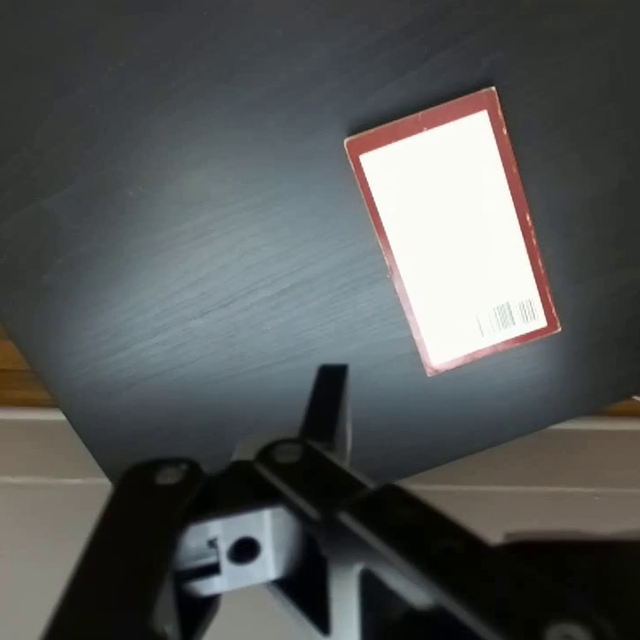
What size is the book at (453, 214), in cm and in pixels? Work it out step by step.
True size ~ 19.0 cm
Opposite edges: (418, 113), (501, 351)
Size in the image = sqrt((501 - 418)**2 + (351 - 113)**2) = 252 px
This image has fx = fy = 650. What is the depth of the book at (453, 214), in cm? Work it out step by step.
Distance = focal length * true size / size in the image = 650 * 19.0 / 252 = 49.0 cm
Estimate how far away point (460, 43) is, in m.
0.429
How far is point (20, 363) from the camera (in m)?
0.971
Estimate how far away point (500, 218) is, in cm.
47.2
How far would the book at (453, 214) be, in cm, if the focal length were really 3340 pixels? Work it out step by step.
Distance = focal length * true size / size in the image = 3340 * 19.0 / 252 = 251.8 cm
